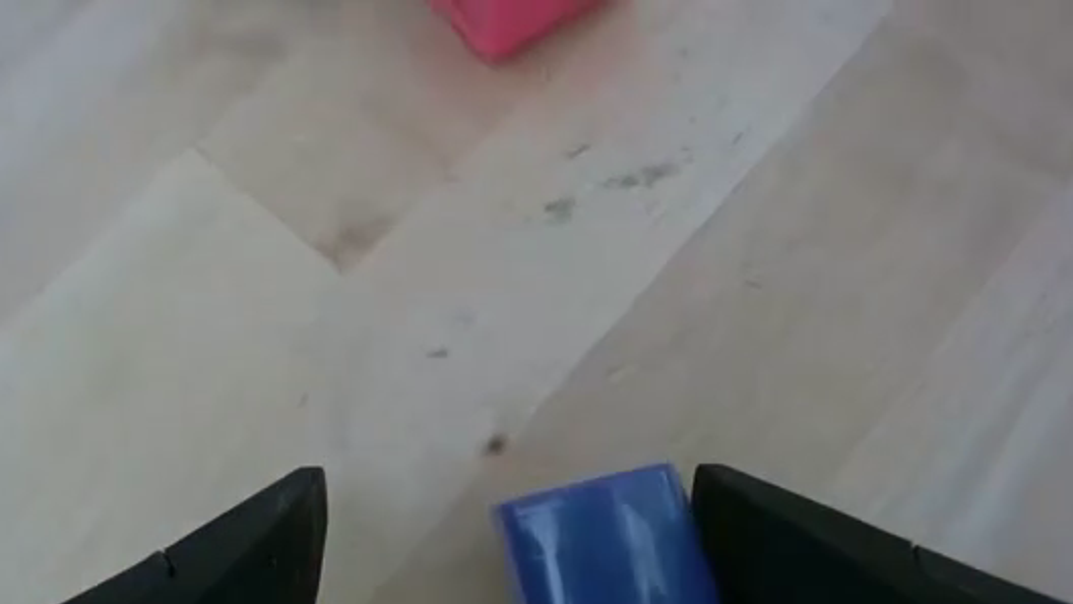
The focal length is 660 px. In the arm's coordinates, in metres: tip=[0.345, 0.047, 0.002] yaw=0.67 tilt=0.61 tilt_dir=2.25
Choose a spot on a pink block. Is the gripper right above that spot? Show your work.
Pink block: pixel (500, 37)
Spot straight below the gripper: (499, 495)
Error right in the image ≈ 0.001 m
Error up in the image ≈ 0.092 m
Image right, in the arm's axes = (cos(yaw), sin(yaw)) = (cos(0.67), sin(0.67)) = (0.784, 0.621)
Image up, in the arm's axes = (-sin(yaw), cos(yaw)) = (-0.621, 0.784)
Move = error right × image right + error up × image up = 0.001 × (0.784, 0.621) + 0.092 × (-0.621, 0.784) = (-0.056, 0.073) m
New position = tip + move = (0.345, 0.047) + (-0.056, 0.073) = (0.289, 0.120) m
Distance to move = √((-0.056)² + 0.073²) = 0.092 m
Lined up (within 0.02 m)? 0.092 ≥ 0.02, so no
